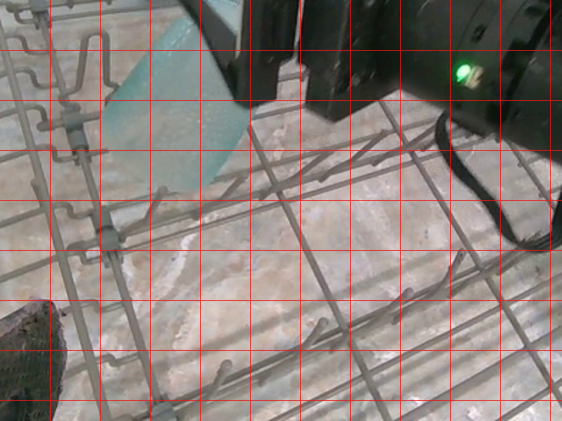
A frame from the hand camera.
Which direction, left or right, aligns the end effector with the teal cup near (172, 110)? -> left
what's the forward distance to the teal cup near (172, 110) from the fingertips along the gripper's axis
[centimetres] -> 17.4
